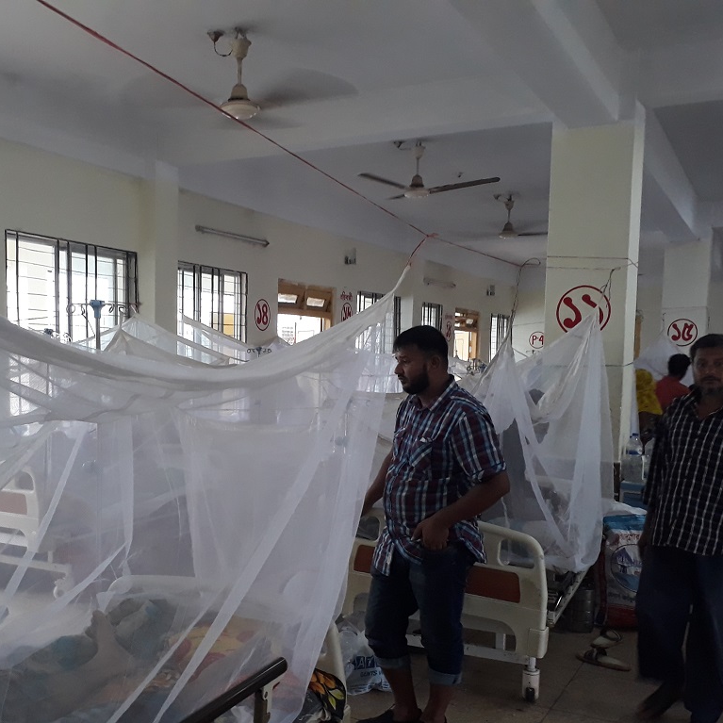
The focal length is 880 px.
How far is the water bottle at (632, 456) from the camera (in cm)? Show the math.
Edges: (633, 435), (631, 483)
Real size ≈ 31.2 cm
Size in the image = √((633 - 631)² + (483 - 435)²) = 48 px
Depth = focal length · real size / size in the image = 880 · 31.2 / 48 = 572.0 cm
